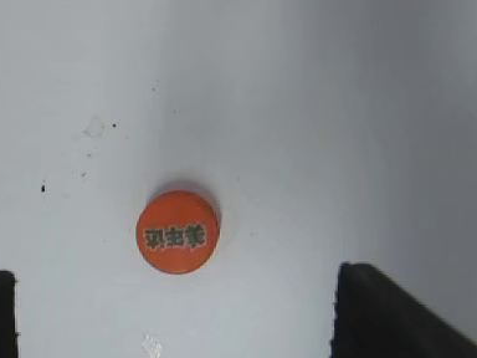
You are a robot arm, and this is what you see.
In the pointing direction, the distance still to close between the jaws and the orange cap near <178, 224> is 0.09 m.
